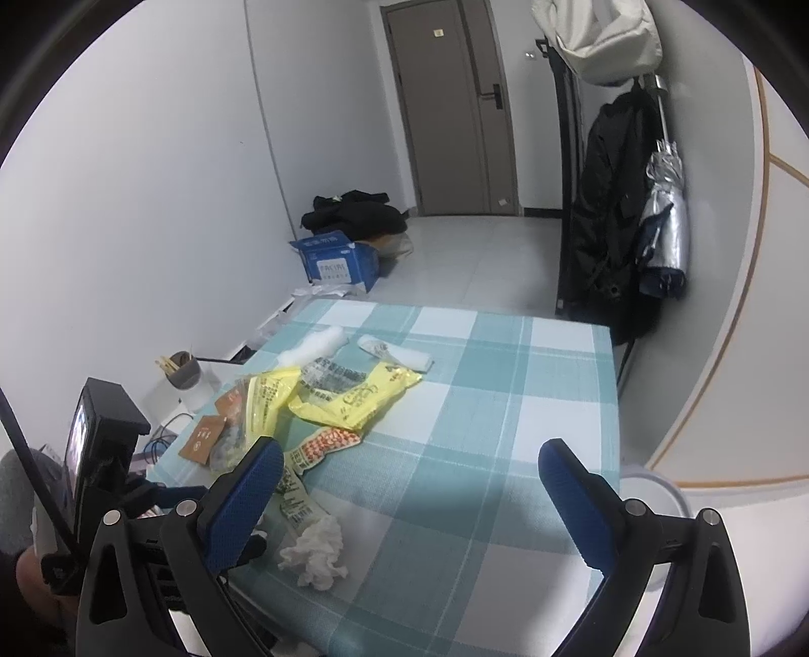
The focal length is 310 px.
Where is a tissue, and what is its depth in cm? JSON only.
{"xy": [313, 557], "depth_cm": 16.2}
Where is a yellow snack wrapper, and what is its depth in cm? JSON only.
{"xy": [349, 409], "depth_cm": 26.8}
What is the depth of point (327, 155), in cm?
137.7
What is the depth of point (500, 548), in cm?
16.8
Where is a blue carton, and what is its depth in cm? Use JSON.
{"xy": [332, 259], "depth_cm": 130.6}
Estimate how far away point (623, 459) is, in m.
0.484
